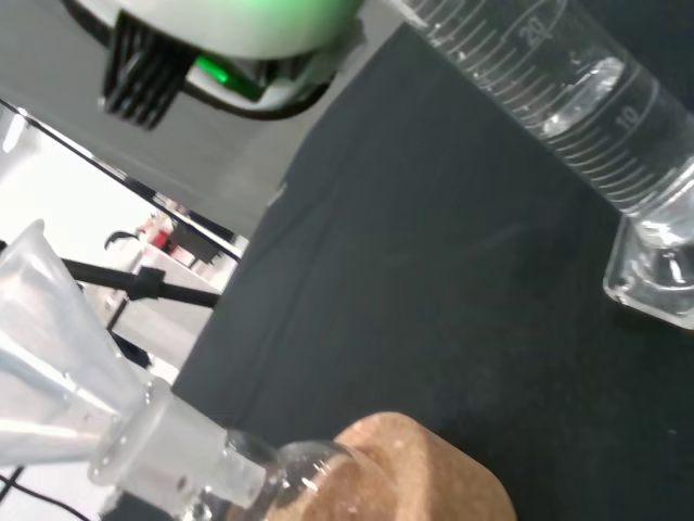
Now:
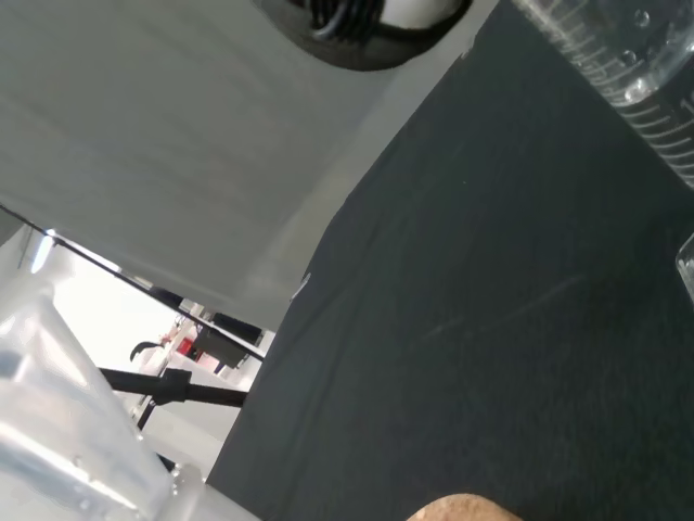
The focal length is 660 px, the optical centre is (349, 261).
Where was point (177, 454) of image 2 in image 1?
[149, 343]
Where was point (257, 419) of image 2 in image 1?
[226, 322]
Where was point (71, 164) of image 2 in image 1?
[46, 44]
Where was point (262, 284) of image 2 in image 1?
[240, 185]
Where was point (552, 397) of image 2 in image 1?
[484, 333]
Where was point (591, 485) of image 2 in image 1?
[502, 411]
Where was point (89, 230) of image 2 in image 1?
[64, 115]
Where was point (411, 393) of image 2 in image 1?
[367, 315]
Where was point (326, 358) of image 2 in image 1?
[295, 272]
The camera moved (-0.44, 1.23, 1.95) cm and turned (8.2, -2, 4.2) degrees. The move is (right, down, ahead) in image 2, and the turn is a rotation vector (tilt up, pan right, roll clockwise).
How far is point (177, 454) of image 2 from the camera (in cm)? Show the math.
In image 1: (149, 343)
Lens distortion: small
With the camera's turn undone = (149, 343) rotated by (-8.2, 2, -4.2) degrees = (178, 454)
Disparity in x = 178 - 177 = 1 px, too small to triangulate
Depth ≈ 194.5 cm
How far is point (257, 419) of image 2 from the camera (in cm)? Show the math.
In image 1: (226, 322)
Lens distortion: small
With the camera's turn undone = (226, 322) rotated by (-8.2, 2, -4.2) degrees = (255, 427)
Disparity in y = 427 - 419 = 8 px, too small to triangulate
Depth ≈ 57.7 cm
